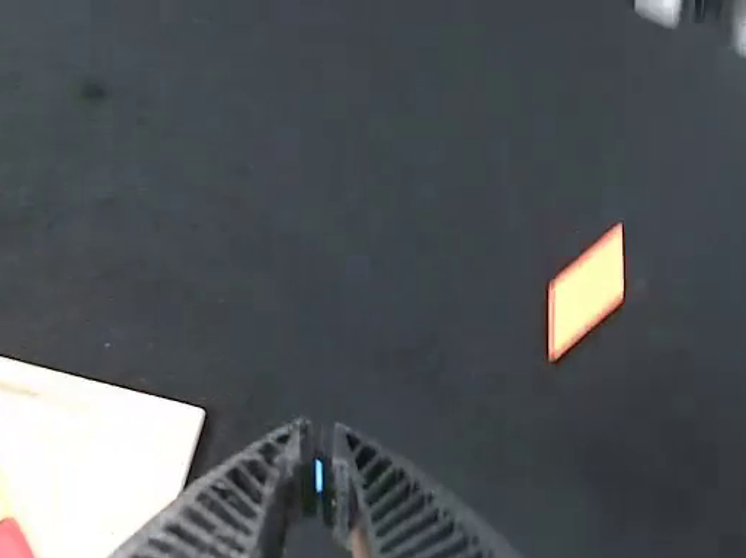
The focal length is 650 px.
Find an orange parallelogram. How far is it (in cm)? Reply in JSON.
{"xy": [586, 289], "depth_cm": 31.4}
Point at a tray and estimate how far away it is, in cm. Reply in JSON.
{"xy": [80, 438], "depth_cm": 26.8}
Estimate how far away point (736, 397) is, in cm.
31.3
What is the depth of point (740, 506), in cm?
30.2
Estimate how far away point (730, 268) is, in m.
0.328
